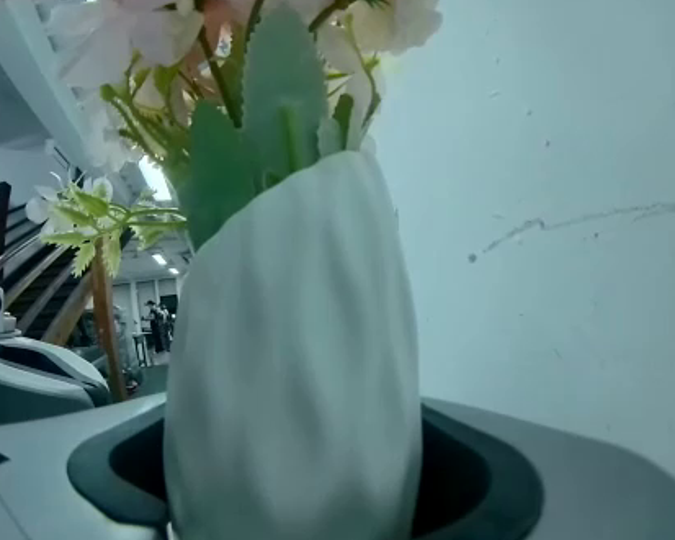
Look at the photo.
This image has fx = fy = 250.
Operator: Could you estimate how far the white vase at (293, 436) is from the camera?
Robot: about 0.059 metres
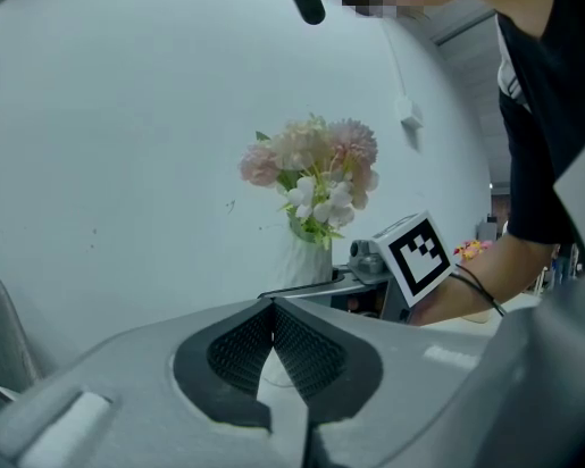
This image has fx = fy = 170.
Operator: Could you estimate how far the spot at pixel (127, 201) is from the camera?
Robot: about 0.187 metres
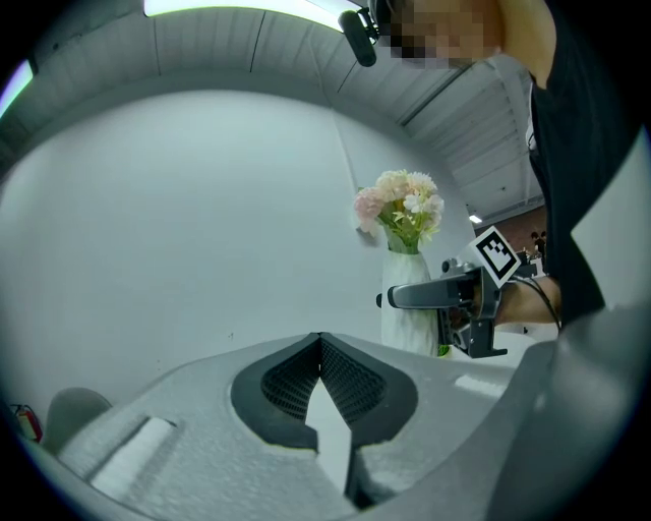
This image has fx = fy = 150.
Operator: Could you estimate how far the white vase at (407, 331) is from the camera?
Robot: about 0.160 metres
